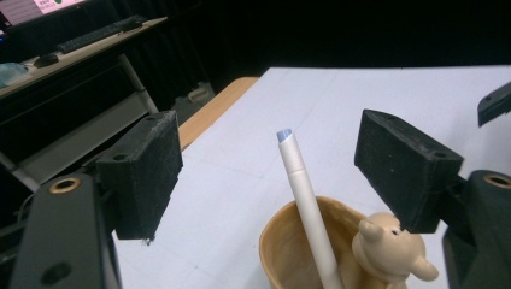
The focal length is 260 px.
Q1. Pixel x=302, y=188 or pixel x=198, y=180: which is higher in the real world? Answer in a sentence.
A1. Of pixel x=302, y=188 and pixel x=198, y=180, pixel x=302, y=188 is higher.

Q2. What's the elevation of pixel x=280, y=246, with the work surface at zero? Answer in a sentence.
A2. Relative to the work surface, the height of pixel x=280, y=246 is 5.9 cm.

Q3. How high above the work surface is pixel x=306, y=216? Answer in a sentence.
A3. Relative to the work surface, the height of pixel x=306, y=216 is 8.0 cm.

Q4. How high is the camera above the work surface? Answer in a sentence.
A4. The camera is 21.8 cm above the work surface.

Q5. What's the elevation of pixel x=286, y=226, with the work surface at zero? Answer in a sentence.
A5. Pixel x=286, y=226 is 6.7 cm above the work surface.

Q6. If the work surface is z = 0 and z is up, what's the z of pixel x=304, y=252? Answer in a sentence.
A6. Pixel x=304, y=252 is 3.7 cm above the work surface.

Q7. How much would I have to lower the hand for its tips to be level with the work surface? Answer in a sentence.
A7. The tool tip's height over the work surface is 15.6 cm.

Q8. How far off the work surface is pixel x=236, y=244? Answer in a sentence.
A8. Pixel x=236, y=244 is 0.0 cm above the work surface.

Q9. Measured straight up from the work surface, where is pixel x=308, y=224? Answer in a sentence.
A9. Relative to the work surface, the height of pixel x=308, y=224 is 7.7 cm.

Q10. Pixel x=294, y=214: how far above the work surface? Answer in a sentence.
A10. Measured up from the work surface, pixel x=294, y=214 is at 7.2 cm.

